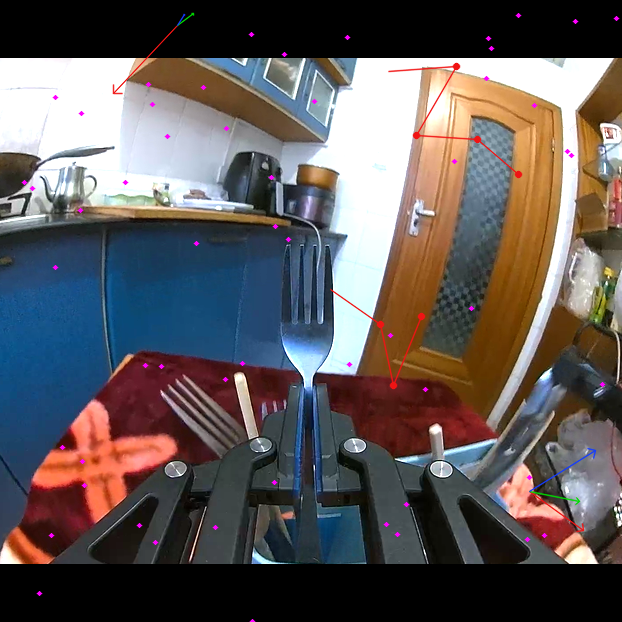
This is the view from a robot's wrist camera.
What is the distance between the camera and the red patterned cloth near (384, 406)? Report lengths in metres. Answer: 0.374 m
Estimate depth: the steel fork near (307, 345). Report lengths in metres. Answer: 0.132 m
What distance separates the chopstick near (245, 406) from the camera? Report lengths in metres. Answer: 0.113 m
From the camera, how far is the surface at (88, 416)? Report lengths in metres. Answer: 0.213 m
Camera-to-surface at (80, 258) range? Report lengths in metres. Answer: 0.382 m
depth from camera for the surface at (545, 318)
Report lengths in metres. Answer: 1.008 m
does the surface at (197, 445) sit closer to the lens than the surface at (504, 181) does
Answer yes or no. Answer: yes
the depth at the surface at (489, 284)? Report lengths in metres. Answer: 1.166 m
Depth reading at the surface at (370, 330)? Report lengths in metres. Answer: 1.486 m
